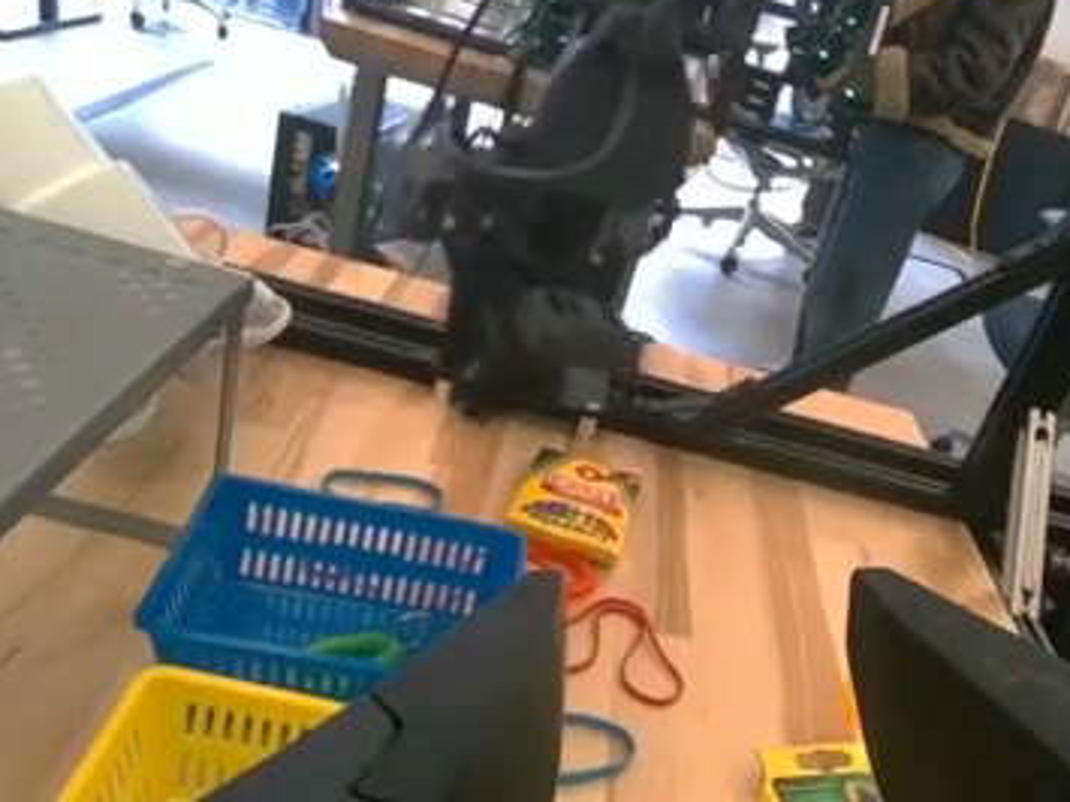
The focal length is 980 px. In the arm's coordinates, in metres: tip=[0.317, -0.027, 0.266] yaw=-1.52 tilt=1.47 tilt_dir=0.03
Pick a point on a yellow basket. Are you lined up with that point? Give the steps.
Yellow basket: at (197, 728)
Going straight down, the gripper lands: below the image
Error right in the image ≈ -0.117 m
Error up in the image ≈ 0.188 m
Image right, in the arm's axes = (cos(yaw), sin(yaw)) = (cos(-1.52), sin(-1.52)) = (0.051, -0.999)
Image up, in the arm's axes = (-sin(yaw), cos(yaw)) = (0.999, 0.051)
Move = error right × image right + error up × image up = -0.117 × (0.051, -0.999) + 0.188 × (0.999, 0.051) = (0.182, 0.126) m
New position = tip + move = (0.317, -0.027) + (0.182, 0.126) = (0.499, 0.099) m
Length of the move = √(0.182² + 0.126²) = 0.221 m
Lined up (within 0.02 m)? 0.221 ≥ 0.02, so no
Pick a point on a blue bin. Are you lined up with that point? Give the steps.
Blue bin: at (299, 565)
Going straight down, the gripper lands: below the image
Error right in the image ≈ -0.116 m
Error up in the image ≈ 0.315 m
Image right, in the arm's axes = (cos(yaw), sin(yaw)) = (cos(-1.52), sin(-1.52)) = (0.051, -0.999)
Image up, in the arm's axes = (-sin(yaw), cos(yaw)) = (0.999, 0.051)
Move = error right × image right + error up × image up = -0.116 × (0.051, -0.999) + 0.315 × (0.999, 0.051) = (0.309, 0.132) m
New position = tip + move = (0.317, -0.027) + (0.309, 0.132) = (0.626, 0.105) m
Length of the move = √(0.309² + 0.132²) = 0.336 m
Lined up (within 0.02 m)? 0.336 ≥ 0.02, so no
